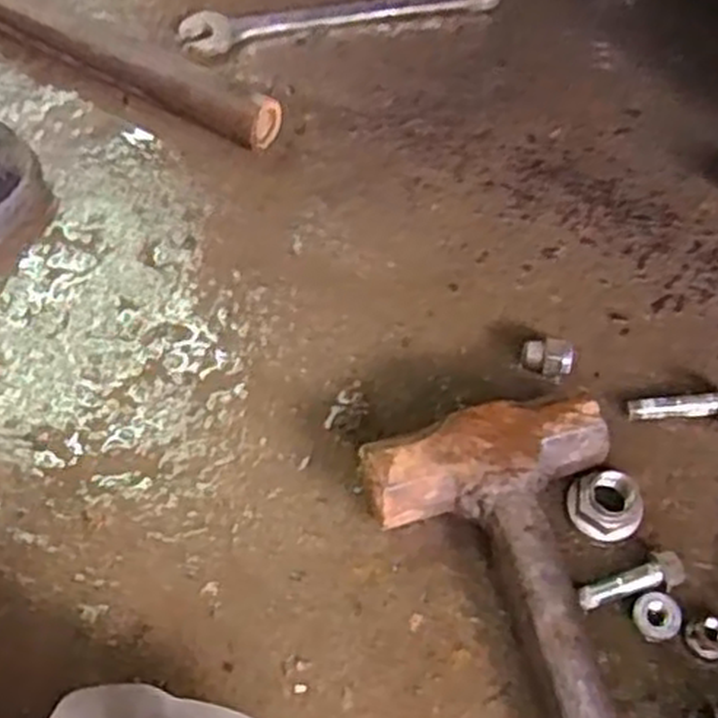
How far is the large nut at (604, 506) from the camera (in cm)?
47.1
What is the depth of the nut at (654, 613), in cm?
45.1
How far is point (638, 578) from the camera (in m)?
0.449
